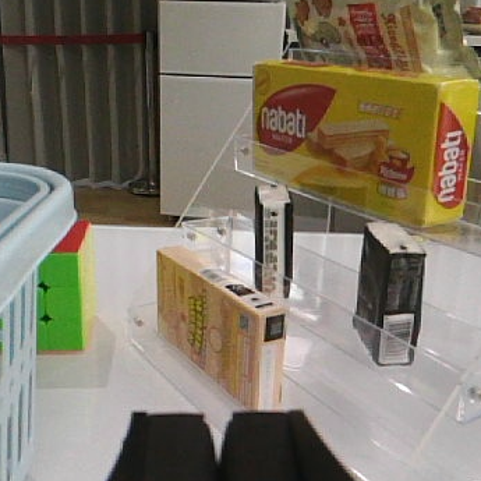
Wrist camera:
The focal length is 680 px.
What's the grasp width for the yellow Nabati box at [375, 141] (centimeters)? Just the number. 9
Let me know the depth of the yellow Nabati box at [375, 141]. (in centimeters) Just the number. 47
